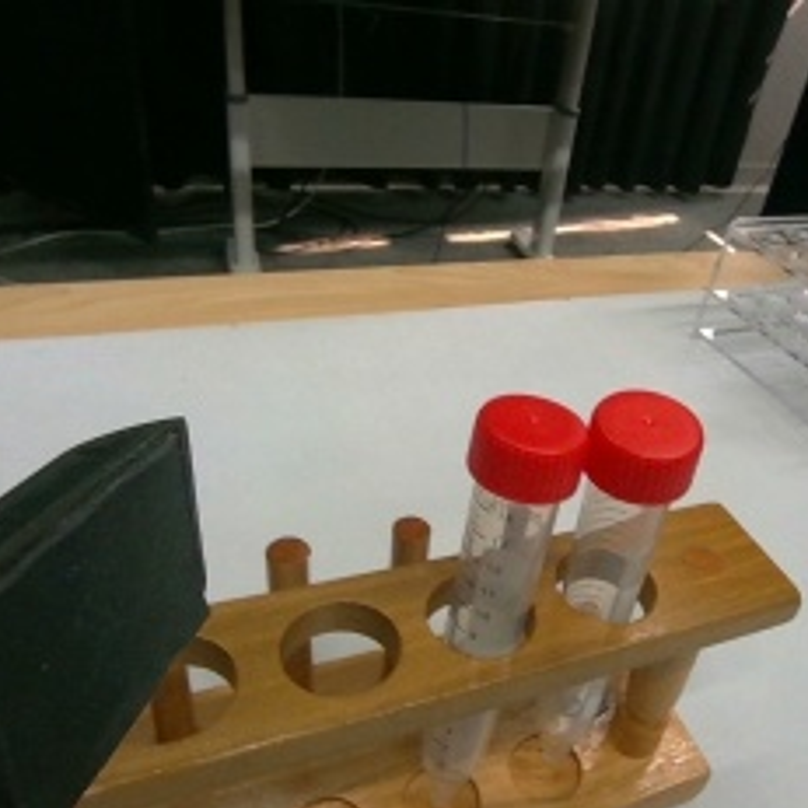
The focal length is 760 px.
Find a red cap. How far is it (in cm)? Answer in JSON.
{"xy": [529, 442], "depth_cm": 12.9}
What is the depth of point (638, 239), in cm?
221.7
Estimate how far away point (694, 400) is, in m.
0.402
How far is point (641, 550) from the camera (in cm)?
14.8
